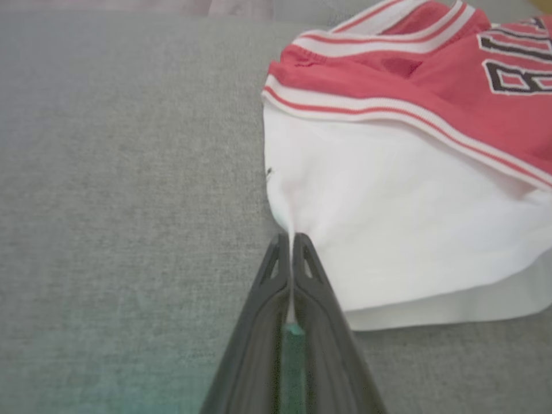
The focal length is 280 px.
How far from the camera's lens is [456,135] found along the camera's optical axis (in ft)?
0.45

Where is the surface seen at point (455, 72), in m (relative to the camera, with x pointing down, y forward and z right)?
(-0.083, 0.167, 0.110)

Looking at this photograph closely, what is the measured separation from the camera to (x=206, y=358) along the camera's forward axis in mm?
84

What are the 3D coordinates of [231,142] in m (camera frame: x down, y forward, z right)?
(-0.032, 0.142, -0.022)

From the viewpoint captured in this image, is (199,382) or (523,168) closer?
(199,382)

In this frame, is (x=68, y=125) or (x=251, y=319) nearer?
(x=251, y=319)

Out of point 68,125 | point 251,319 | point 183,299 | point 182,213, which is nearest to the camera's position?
point 251,319

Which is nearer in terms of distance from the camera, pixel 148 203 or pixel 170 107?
pixel 148 203

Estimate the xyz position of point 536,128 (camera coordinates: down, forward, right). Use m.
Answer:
(-0.042, 0.141, 0.140)

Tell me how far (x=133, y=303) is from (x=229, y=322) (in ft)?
0.11

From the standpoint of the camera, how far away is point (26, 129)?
0.14m

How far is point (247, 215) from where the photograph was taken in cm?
11.6

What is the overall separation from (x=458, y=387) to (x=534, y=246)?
63mm

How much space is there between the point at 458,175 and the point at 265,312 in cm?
11.4

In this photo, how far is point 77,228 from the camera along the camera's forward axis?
0.11 metres

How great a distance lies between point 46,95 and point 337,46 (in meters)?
0.18

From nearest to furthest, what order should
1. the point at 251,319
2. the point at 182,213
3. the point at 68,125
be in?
the point at 251,319
the point at 182,213
the point at 68,125

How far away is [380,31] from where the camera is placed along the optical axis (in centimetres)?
20.0

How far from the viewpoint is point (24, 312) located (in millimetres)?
89

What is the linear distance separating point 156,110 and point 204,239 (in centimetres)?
8.7

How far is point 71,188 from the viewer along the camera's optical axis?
4.70 inches

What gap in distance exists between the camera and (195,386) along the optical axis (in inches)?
3.14

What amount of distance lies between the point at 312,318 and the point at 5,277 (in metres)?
0.10
